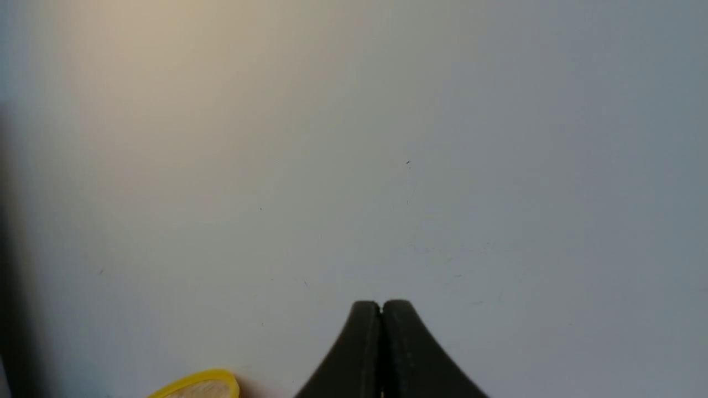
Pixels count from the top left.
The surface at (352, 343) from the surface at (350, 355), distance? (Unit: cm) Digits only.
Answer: 0.5
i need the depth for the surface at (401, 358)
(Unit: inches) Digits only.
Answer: 3.5
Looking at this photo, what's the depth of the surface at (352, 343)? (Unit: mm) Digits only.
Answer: 93
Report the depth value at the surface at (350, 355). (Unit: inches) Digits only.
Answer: 3.5
